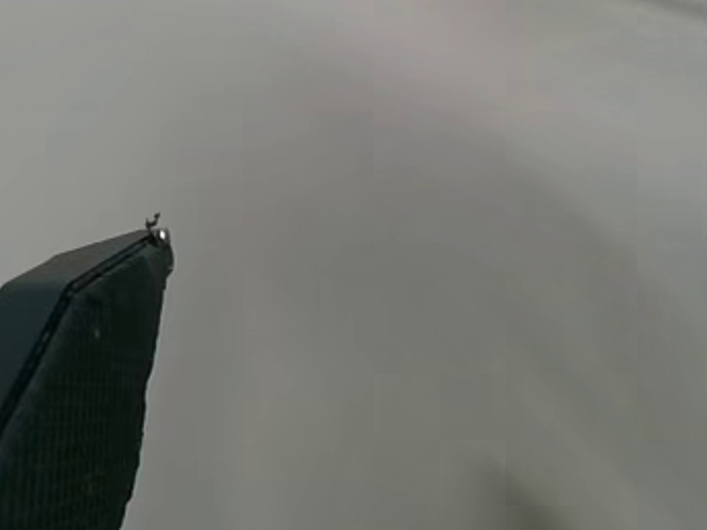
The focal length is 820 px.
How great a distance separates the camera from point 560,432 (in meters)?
0.151

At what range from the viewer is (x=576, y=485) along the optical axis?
144mm

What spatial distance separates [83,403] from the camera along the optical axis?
7.5 centimetres

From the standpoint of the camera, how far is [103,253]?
0.293 feet

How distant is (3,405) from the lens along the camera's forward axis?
64mm

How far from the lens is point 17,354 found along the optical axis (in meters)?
0.069

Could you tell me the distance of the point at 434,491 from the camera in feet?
0.476

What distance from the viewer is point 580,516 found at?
140 mm

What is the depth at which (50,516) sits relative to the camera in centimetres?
6.8
